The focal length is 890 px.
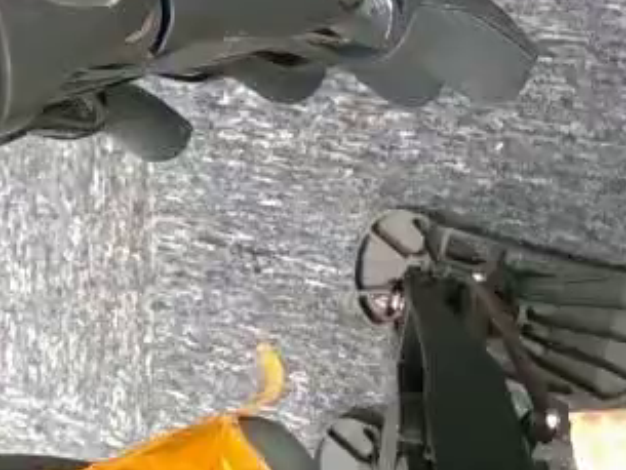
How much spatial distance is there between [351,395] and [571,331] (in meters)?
0.190

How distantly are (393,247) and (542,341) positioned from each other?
0.126 m

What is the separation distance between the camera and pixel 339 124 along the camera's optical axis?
663 millimetres

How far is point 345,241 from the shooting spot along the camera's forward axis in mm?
680

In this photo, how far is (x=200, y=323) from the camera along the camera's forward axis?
2.515 ft

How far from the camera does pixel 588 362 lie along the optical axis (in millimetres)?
599

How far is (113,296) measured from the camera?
0.805 meters

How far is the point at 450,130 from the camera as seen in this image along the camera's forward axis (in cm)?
62.4

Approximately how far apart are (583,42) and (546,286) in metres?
0.159

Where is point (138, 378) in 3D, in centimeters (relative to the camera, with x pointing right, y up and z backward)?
(-16.3, -13.5, -81.4)

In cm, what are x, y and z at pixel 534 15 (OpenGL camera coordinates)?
(14.1, 13.8, -58.3)

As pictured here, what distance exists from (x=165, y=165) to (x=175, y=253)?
0.075m

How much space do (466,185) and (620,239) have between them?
110 millimetres

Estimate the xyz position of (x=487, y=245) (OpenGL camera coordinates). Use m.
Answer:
(0.121, -0.008, -0.618)

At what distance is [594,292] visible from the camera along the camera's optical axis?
1.934 feet

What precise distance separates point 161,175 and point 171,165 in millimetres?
15

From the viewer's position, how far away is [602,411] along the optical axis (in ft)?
1.991

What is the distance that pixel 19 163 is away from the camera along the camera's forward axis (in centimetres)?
82.1
